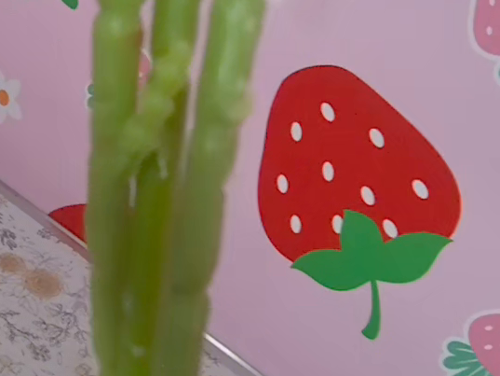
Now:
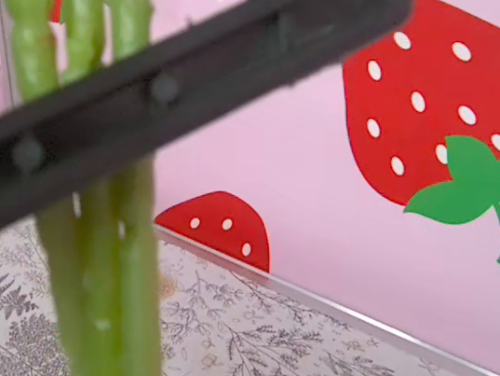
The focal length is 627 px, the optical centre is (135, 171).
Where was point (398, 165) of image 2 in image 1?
[297, 224]
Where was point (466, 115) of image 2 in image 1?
[366, 195]
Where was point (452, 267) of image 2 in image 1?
[322, 327]
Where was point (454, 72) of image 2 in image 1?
[366, 154]
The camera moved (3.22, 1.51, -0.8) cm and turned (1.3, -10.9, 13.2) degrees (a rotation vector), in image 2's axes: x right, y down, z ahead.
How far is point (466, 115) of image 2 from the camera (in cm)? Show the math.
Same point in image 1: (366, 195)
Lens distortion: small
Without the rotation = (366, 195) rotated by (-1.3, 10.9, -13.2) degrees = (514, 139)
Shift in x = 514 - 466 = 48 px
Pixels from centre = 514 - 135 = 379 px
Depth = (focal length * move right - pixels from centre * move ahead) / shift = (627 * 3.22 - 379 * (-0.8)) / 48 = (2018.94 - (-303.2)) / 48 = 2322.14 / 48 = 48.4 cm
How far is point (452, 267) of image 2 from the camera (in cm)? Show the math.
Same point in image 1: (322, 327)
Lens distortion: small, but non-square pixels can throw off triangulation
Depth ~ 54.1 cm
